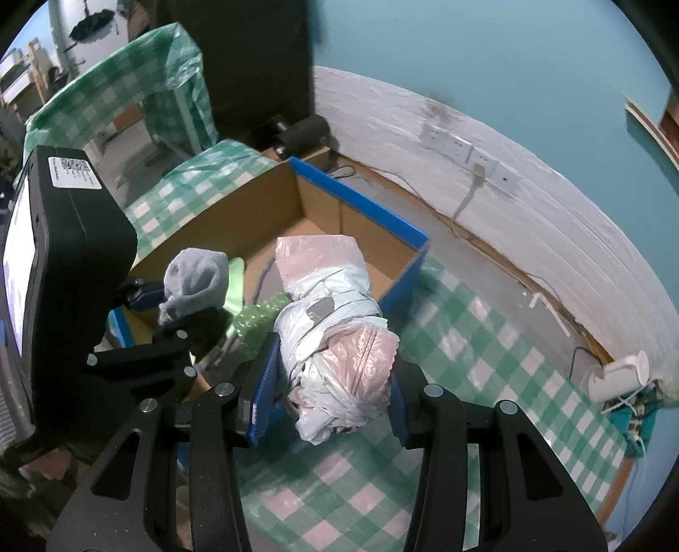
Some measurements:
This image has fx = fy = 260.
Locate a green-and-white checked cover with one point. (487, 361)
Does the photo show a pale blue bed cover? No.
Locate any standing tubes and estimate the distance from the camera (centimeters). Not visible.
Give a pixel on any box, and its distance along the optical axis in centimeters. (361, 199), 29 cm
